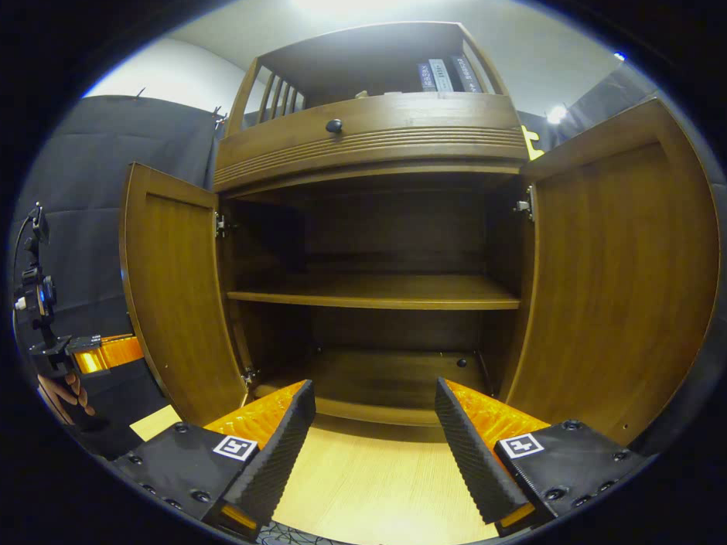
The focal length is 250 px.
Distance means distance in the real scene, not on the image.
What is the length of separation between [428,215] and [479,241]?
169 mm

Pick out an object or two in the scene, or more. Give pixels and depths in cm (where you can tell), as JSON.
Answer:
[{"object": "brown wooden shoe cabinet", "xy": [373, 142], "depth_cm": 31.1}, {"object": "light wooden table", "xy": [373, 482]}, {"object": "dark knob", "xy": [334, 125], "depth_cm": 30.8}]

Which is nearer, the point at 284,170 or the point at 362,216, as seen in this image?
the point at 284,170

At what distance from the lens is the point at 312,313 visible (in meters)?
0.841

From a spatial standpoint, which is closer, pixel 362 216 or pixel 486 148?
pixel 486 148

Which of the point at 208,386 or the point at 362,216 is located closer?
the point at 208,386

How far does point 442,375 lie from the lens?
580mm

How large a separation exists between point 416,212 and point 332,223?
0.254 meters

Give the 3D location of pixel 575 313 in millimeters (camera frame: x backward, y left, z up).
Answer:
(-172, -202, -43)

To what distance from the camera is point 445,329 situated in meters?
0.726

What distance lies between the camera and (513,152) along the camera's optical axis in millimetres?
258

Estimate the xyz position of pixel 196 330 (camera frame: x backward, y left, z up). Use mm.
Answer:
(-356, 297, -112)

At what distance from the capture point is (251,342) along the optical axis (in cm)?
50.9

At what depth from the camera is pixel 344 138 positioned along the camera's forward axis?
12.72 inches

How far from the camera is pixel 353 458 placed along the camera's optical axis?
1.241ft

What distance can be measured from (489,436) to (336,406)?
48.2 cm

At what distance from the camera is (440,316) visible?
2.376ft

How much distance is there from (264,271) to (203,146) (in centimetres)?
102.8
